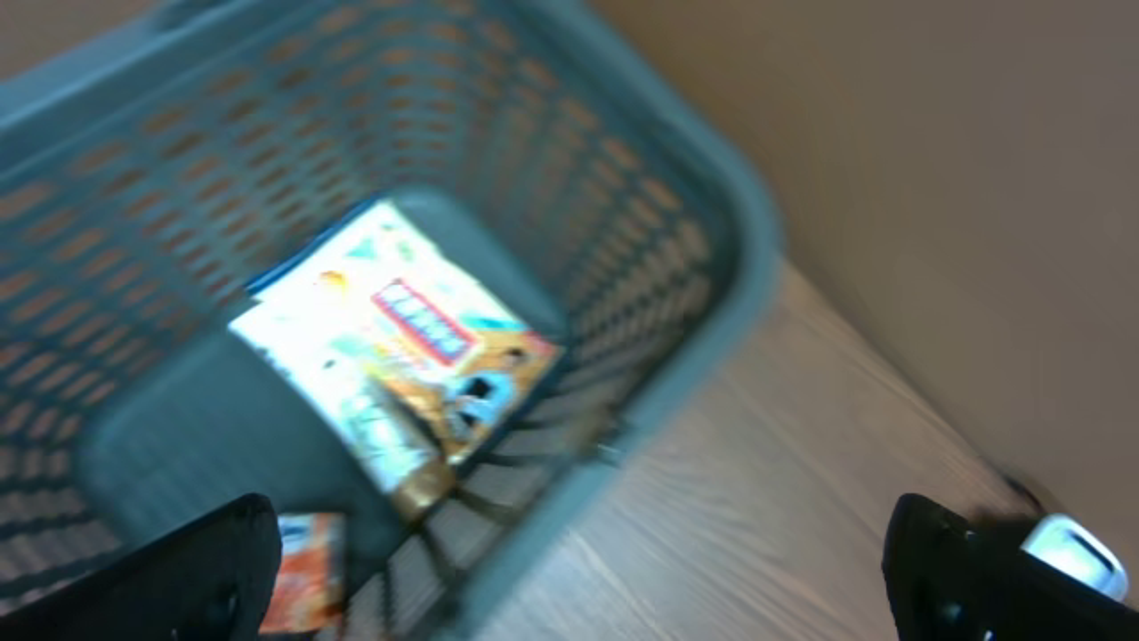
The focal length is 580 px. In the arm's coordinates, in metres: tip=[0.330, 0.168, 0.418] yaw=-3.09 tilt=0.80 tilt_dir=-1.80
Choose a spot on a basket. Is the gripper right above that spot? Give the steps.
Basket: pixel (246, 114)
Going straight down, the gripper lands at: (435, 507)
Gap right in the picture ≈ -0.129 m
Gap up in the picture ≈ 0.213 m
Picture right, in the arm's axes = (cos(yaw), sin(yaw)) = (cos(-3.09), sin(-3.09)) = (-0.999, -0.052)
Picture up, in the arm's axes = (-sin(yaw), cos(yaw)) = (0.052, -0.999)
Move = gap right × picture right + gap up × picture up = -0.129 × (-0.999, -0.052) + 0.213 × (0.052, -0.999) = (0.140, -0.206) m
Goal = tip + move = (0.330, 0.168) + (0.140, -0.206) = (0.470, -0.038) m
Length of the move = √(0.140² + (-0.206)²) = 0.249 m
Lined up (within 0.02 m)? 0.249 ≥ 0.02, so no
